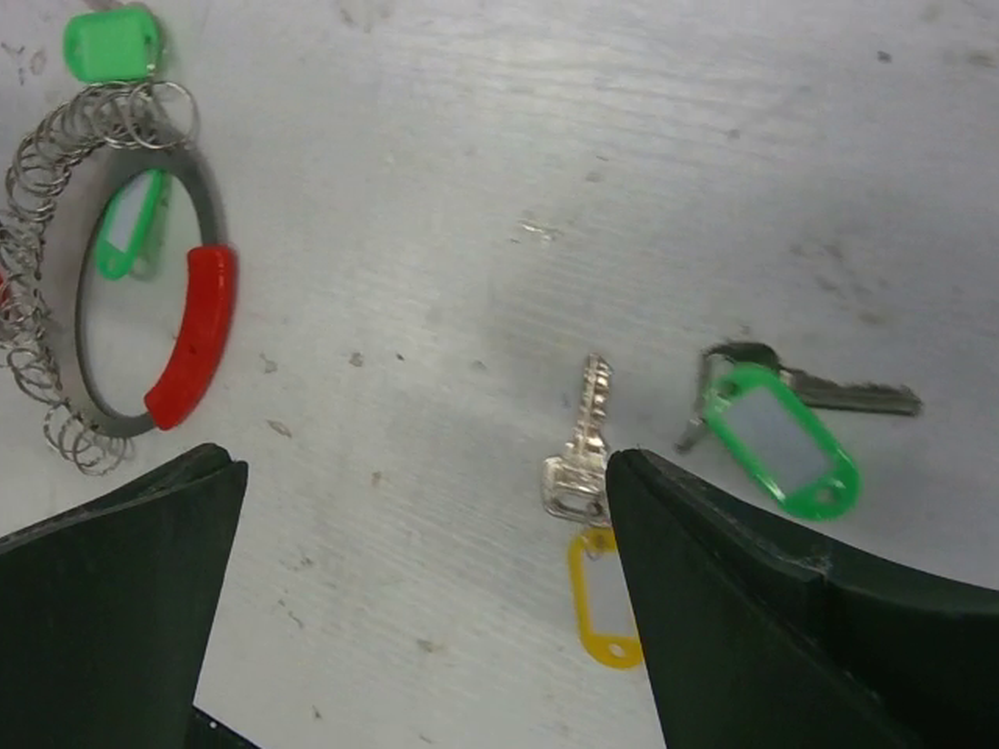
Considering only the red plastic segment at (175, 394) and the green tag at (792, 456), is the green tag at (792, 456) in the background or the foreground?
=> The foreground
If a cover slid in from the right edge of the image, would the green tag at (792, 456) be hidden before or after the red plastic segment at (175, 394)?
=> Before
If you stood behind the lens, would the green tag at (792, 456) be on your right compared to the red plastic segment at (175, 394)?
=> Yes
